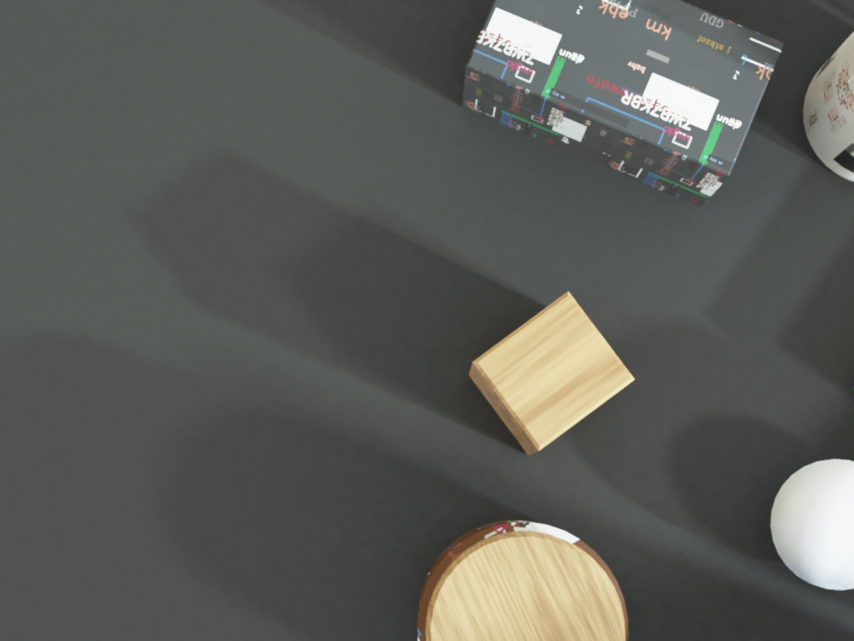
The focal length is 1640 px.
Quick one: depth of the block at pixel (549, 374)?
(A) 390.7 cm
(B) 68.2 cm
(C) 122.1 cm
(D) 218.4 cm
B
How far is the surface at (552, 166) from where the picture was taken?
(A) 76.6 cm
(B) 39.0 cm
A
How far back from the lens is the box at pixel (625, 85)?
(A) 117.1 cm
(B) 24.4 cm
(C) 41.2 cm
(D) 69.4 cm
D
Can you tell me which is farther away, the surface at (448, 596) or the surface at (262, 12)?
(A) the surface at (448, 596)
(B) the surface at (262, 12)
B
